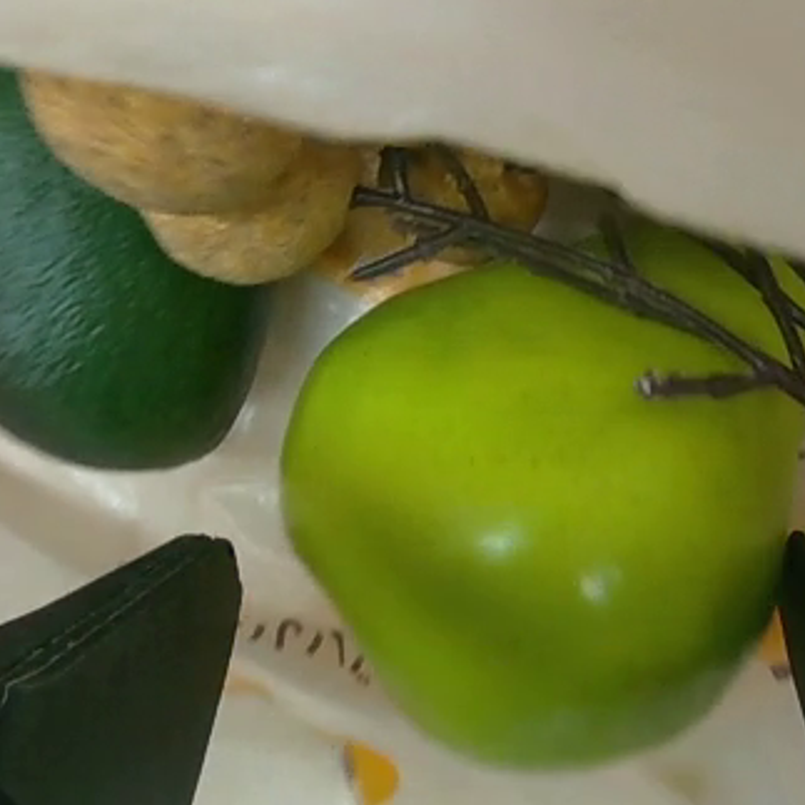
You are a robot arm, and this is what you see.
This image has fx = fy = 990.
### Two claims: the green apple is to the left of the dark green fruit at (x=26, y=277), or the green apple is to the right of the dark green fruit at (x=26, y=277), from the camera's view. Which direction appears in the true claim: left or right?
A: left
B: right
B

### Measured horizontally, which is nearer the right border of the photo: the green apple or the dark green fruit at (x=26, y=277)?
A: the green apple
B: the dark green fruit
A

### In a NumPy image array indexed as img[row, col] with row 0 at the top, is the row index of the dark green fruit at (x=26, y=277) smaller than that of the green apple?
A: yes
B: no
A

